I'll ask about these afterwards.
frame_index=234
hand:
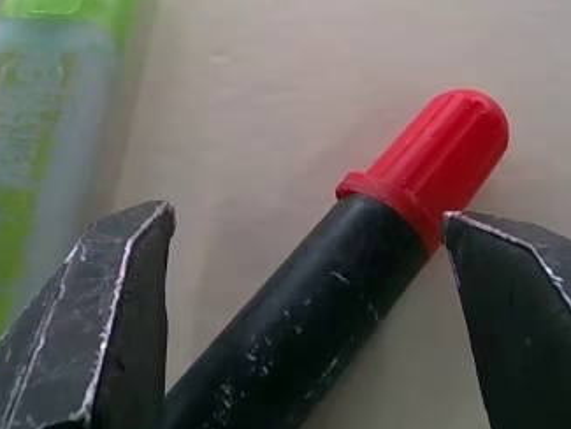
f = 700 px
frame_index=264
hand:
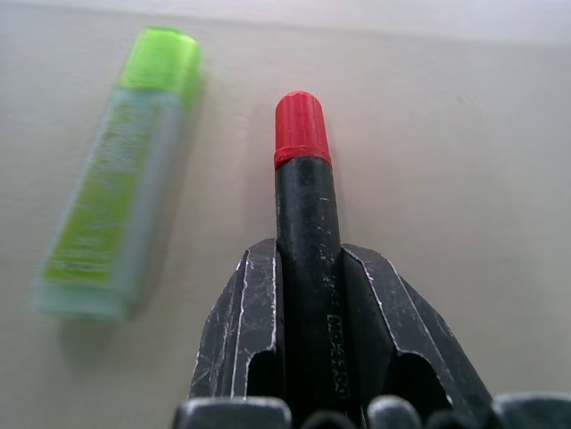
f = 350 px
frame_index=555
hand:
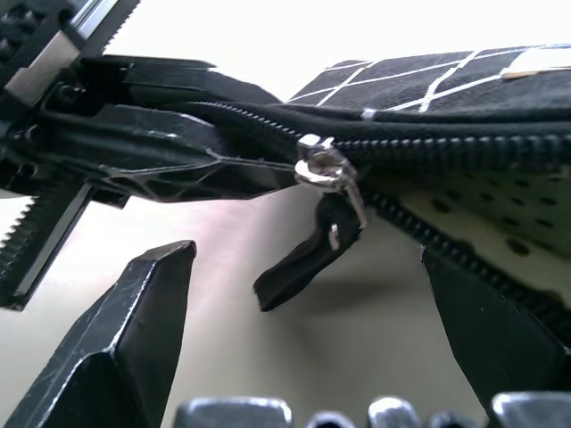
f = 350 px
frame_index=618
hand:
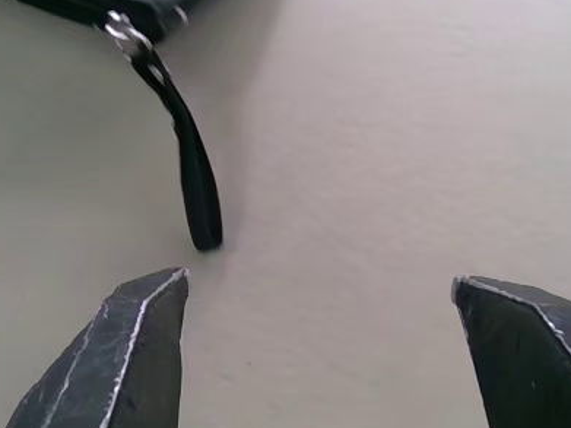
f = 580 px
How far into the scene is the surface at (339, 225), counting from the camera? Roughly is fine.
about 17 centimetres

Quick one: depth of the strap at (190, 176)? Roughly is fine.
about 18 centimetres

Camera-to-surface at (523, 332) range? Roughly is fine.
about 8 centimetres

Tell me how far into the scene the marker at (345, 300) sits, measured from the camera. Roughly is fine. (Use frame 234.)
about 11 centimetres

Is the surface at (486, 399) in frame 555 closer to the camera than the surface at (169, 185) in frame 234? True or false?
true

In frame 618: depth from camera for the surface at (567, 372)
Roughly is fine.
about 7 centimetres

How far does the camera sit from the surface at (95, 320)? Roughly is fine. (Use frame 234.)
about 7 centimetres

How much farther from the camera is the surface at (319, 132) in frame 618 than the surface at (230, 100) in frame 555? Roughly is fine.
11 centimetres

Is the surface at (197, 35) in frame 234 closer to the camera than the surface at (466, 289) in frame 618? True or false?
false

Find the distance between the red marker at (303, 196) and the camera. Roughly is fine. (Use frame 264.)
about 10 centimetres

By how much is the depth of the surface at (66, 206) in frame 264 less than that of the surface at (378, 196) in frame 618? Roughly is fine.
7 centimetres

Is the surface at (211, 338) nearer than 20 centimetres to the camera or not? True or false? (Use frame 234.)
true

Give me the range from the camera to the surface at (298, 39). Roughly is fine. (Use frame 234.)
about 14 centimetres

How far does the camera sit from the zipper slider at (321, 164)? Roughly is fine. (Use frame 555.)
about 7 centimetres

